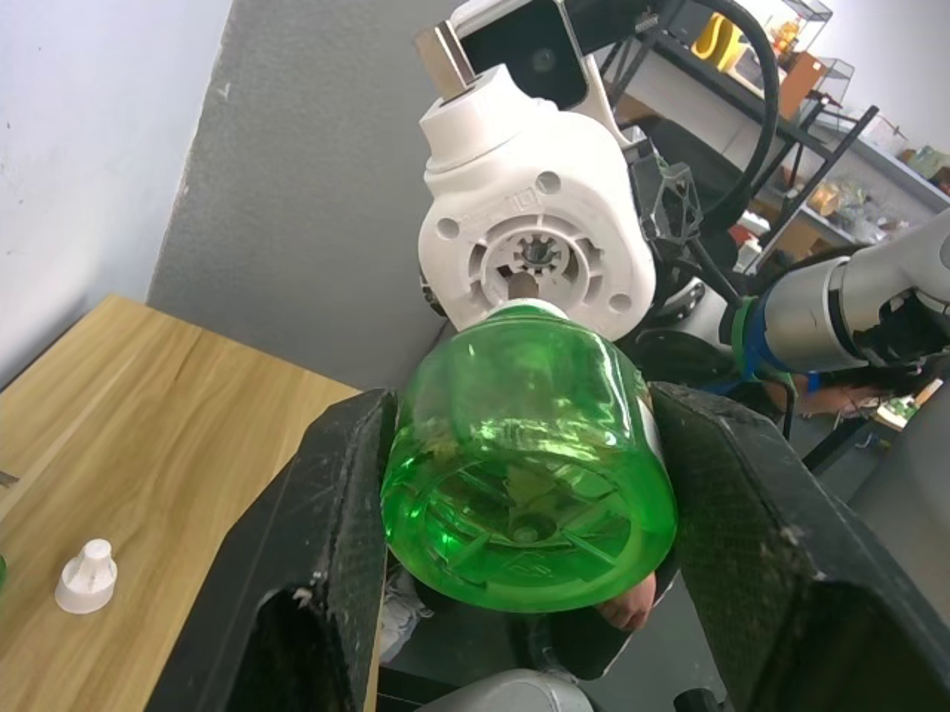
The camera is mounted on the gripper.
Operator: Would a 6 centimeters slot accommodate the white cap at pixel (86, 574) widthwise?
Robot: Yes
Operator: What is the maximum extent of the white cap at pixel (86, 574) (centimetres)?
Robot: 4.2
